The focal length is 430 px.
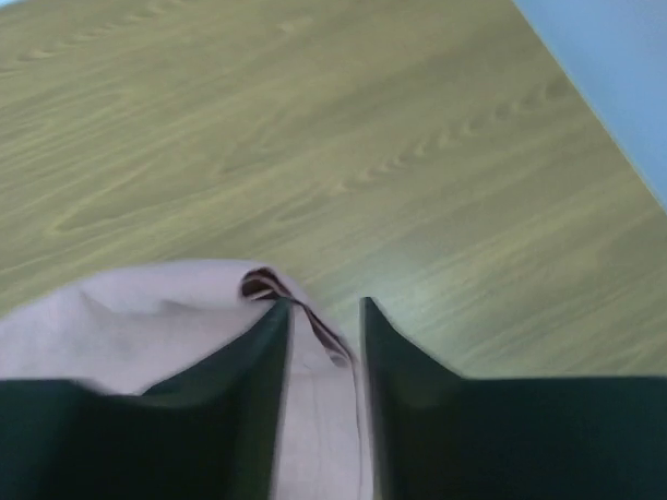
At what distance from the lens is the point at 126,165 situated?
349 millimetres

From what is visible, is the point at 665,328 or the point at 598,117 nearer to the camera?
the point at 665,328

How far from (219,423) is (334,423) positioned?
0.247 meters

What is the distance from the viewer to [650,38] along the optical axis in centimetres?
33.4

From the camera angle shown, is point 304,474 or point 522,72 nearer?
point 304,474

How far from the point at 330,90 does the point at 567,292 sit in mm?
251

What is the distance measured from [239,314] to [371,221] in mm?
122

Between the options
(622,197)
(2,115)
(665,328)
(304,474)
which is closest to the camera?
(304,474)

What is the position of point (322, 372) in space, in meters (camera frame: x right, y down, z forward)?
(-0.008, 0.086, 0.299)

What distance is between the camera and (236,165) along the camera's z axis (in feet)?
1.142

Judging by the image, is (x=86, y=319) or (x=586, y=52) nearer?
(x=86, y=319)

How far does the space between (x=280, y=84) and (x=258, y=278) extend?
173 mm

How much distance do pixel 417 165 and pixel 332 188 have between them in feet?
0.236

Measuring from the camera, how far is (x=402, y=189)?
34.1 centimetres

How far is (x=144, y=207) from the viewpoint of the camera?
33.8cm

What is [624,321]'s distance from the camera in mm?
309

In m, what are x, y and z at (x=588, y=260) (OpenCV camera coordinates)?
(0.196, 0.008, 0.323)

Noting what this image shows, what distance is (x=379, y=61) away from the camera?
376 mm

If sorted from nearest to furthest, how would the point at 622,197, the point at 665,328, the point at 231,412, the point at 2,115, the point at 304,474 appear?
the point at 231,412 < the point at 304,474 < the point at 665,328 < the point at 622,197 < the point at 2,115

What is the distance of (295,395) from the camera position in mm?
295

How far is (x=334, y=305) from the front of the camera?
31.5cm

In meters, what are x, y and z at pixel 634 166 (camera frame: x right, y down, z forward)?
(0.249, -0.069, 0.346)

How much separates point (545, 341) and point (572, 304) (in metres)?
0.036
